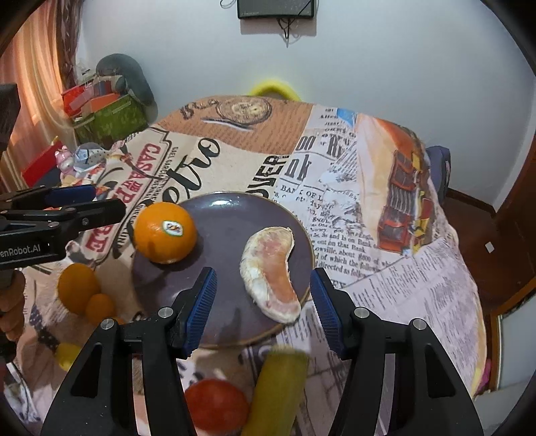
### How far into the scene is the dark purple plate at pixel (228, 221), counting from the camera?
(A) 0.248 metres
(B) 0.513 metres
A

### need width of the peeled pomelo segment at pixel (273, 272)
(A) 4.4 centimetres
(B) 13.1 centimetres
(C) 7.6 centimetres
A

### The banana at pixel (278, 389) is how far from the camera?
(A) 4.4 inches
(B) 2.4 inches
A

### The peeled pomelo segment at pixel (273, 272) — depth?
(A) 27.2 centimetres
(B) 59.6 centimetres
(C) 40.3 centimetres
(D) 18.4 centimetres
D

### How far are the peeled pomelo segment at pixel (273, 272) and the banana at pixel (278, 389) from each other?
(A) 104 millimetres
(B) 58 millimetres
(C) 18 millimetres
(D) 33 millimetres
A

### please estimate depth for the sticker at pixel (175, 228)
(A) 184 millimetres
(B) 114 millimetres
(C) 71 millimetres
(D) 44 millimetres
A

